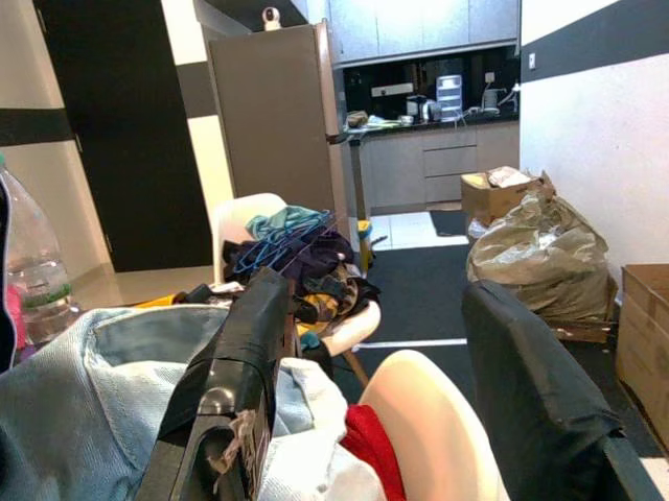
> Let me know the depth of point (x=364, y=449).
Depth: 43.1 centimeters.
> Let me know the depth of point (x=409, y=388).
Depth: 39.9 centimeters.
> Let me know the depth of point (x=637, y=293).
Depth: 115.9 centimeters.
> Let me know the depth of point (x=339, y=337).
Depth: 110.3 centimeters.
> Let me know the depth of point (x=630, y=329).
Depth: 120.6 centimeters.
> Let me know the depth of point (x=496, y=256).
Depth: 153.5 centimeters.
